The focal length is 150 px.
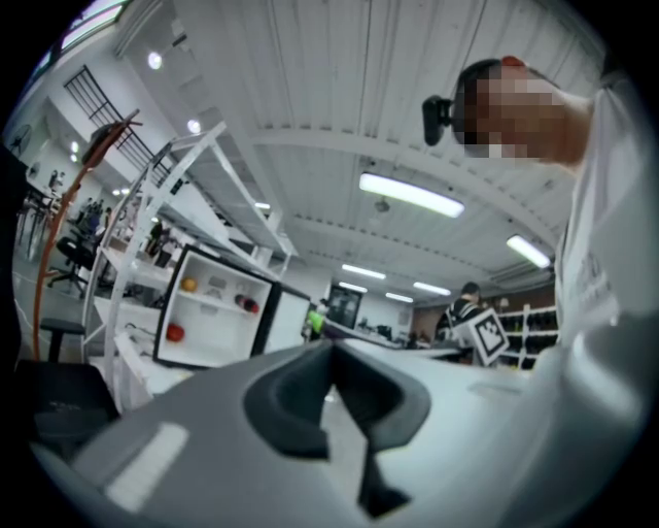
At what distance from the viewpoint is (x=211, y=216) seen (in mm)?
3498

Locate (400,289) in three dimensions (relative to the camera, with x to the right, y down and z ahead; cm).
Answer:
(284.0, 102.9, 600.3)

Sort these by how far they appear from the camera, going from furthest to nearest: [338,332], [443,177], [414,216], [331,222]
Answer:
[331,222] > [414,216] > [443,177] > [338,332]

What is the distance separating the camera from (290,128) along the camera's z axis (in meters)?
1.399

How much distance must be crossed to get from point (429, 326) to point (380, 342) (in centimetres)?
718.3

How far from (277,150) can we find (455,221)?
2796mm

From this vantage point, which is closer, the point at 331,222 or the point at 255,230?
the point at 255,230

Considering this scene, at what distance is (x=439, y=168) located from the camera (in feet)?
4.147

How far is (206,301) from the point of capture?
0.521 meters

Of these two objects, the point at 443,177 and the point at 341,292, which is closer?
the point at 443,177

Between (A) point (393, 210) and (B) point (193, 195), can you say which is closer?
(A) point (393, 210)

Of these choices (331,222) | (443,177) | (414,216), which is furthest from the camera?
(331,222)

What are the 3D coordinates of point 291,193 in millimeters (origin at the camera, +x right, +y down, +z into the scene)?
(-689, -1261, 2572)

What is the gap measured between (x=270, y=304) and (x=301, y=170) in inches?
80.94

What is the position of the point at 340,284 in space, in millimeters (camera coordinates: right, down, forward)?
(391, 813, 6268)

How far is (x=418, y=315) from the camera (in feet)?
20.130

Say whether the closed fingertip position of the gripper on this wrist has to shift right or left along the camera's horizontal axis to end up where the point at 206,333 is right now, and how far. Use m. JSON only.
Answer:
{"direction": "left", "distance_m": 0.639}

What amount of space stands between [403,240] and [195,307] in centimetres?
329.3

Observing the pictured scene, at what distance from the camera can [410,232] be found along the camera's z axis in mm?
2669

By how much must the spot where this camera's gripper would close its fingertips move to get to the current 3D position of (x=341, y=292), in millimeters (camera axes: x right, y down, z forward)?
(428, 1105, 6177)

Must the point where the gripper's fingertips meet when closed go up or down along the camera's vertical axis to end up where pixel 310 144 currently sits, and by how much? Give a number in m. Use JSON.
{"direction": "up", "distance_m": 1.297}

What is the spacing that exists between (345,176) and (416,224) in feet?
4.693

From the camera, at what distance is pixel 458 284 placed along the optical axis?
13.320 feet

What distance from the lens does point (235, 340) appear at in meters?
0.721

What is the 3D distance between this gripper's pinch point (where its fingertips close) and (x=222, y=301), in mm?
829

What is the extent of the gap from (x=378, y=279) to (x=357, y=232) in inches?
120.75

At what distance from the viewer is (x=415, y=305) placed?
20.714ft
